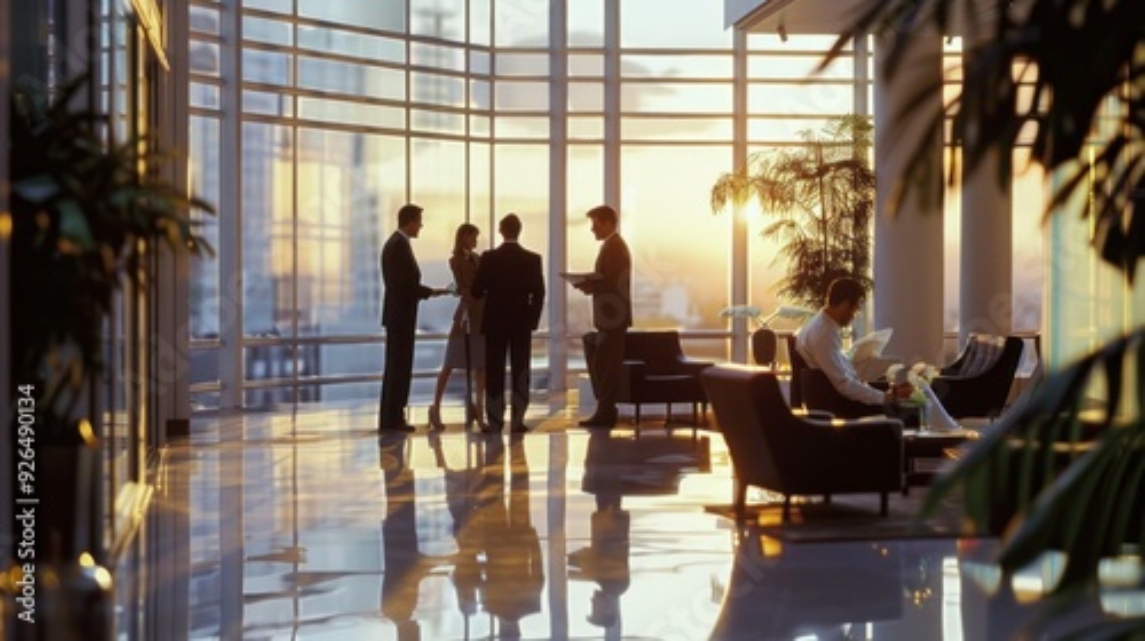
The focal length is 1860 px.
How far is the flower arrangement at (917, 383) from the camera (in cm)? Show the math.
Opposite edges: (885, 374), (939, 374)
Actual span: about 34.5 cm
Apparent span = 939 - 885 = 54 px
Distance from the camera = focal length * actual span / apparent span = 1860 * 34.5 / 54 = 1188.3 cm
